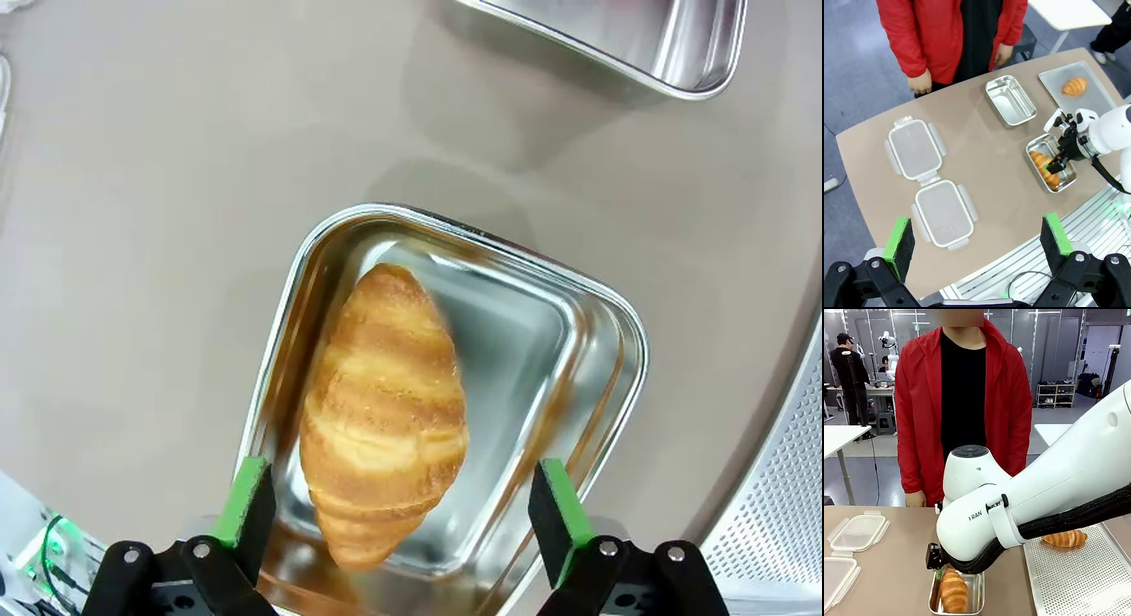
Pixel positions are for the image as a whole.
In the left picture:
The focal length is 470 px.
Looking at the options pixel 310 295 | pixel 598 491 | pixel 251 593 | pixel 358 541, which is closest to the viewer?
pixel 251 593

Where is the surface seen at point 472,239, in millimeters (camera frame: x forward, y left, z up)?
(141, -18, 24)

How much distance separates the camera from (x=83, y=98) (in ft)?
0.611

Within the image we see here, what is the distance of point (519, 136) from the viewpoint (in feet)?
0.604

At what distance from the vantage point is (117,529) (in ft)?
0.830

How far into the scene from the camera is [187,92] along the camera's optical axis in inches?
7.28

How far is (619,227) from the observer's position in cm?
19.1

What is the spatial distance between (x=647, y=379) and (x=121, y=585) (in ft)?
0.731

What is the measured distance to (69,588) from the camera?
36.3 cm

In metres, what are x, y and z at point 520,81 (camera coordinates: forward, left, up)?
(0.178, -0.046, 0.101)

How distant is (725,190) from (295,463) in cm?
25.0

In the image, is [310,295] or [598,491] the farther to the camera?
[598,491]

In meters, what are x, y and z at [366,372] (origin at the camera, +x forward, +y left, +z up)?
(0.170, 0.017, -0.021)

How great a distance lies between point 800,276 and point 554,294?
15.0 centimetres

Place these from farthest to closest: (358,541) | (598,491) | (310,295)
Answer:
(598,491)
(358,541)
(310,295)

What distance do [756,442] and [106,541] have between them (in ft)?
1.426

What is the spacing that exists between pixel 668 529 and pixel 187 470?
11.15 inches

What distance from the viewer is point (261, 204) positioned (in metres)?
0.197

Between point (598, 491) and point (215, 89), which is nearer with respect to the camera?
point (215, 89)

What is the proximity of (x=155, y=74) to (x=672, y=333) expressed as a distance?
28.4 centimetres

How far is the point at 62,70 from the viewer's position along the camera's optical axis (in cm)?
18.2

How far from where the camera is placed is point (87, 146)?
0.193 meters
